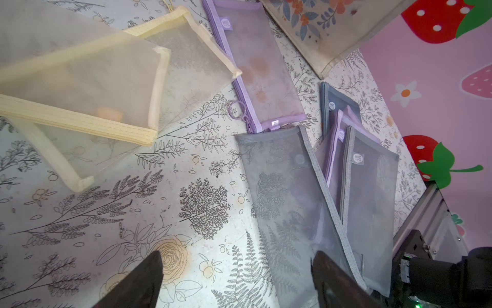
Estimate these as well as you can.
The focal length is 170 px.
- the round white label at (357, 157) observed depth: 33 centimetres
- jaw alignment to the purple pouch at (265, 89): Right: 4 centimetres and up: 6 centimetres
- the purple pouch at (265, 89) distance along gripper axis: 23 centimetres
- forward distance from the jaw tips along the tool axis to the bag at (294, 212): 12 centimetres
- TCP lateral offset to the bag at (294, 212): Right: 8 centimetres
- fingertip-to-round white label at (357, 157) lateral offset: Right: 22 centimetres
